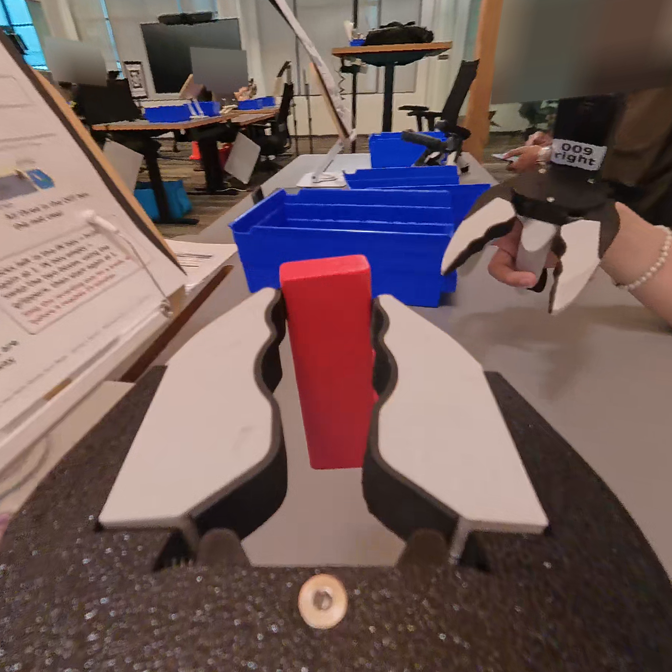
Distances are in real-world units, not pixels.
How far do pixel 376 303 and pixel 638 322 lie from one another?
1.633 feet

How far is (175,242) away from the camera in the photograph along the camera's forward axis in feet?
2.46

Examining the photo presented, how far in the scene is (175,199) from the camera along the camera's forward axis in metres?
3.30

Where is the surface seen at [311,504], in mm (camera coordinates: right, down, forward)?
(-18, 119, 283)

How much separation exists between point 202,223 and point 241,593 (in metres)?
3.61

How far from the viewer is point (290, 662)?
4.4 centimetres

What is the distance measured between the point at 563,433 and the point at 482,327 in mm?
171

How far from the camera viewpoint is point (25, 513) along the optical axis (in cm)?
6.2

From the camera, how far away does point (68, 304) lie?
258mm

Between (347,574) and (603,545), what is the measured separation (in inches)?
1.54

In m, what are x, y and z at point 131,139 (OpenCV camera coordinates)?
(-1.630, -1.573, 3.047)

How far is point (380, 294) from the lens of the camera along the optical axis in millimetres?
521

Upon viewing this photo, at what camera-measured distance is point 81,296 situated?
0.27 metres

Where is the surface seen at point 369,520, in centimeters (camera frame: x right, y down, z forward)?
(2.2, 12.4, 27.2)

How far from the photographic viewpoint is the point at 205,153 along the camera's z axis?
393.6 centimetres

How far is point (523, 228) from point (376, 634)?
1.243ft

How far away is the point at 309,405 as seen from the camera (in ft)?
0.51
